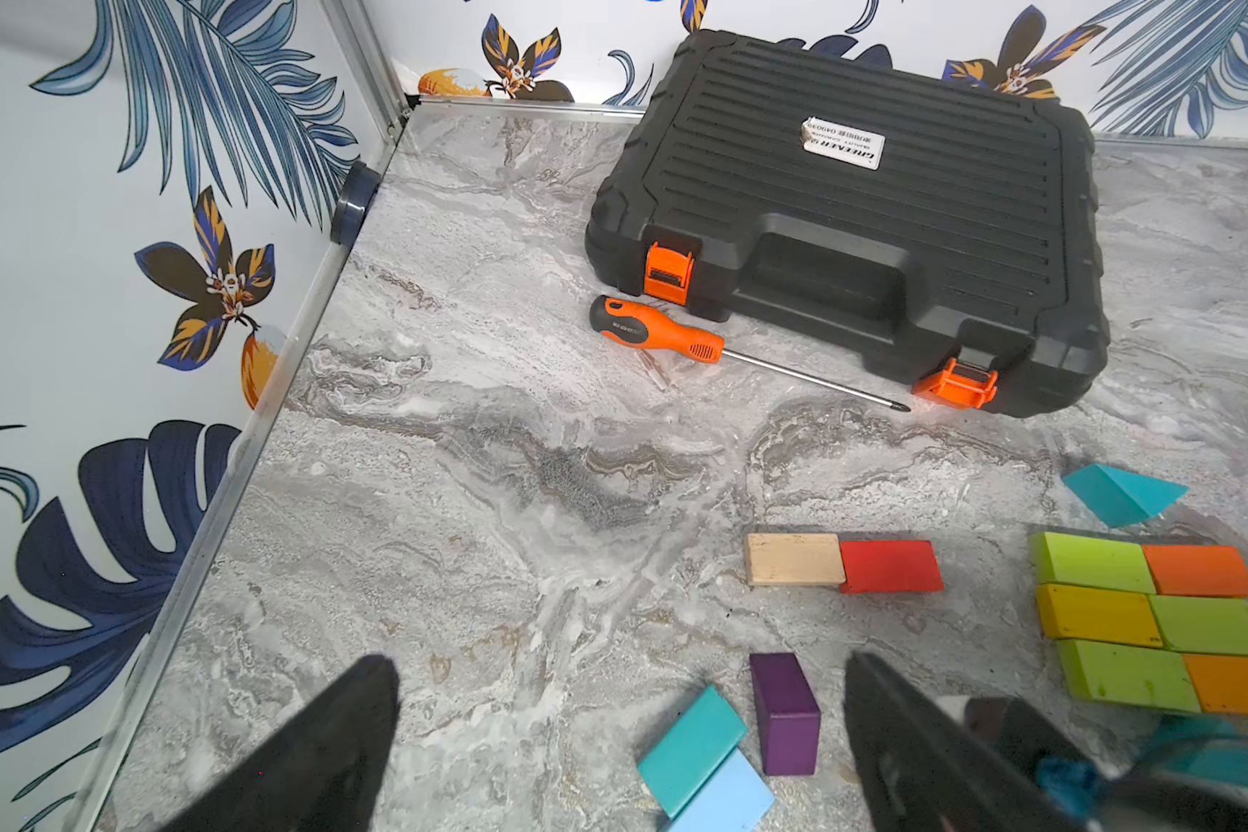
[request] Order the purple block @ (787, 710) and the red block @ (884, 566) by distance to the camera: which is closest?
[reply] The purple block.
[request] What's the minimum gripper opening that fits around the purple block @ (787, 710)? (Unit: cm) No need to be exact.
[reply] Approx. 3 cm.
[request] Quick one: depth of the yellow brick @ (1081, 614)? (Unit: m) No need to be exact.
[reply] Approx. 0.30 m.
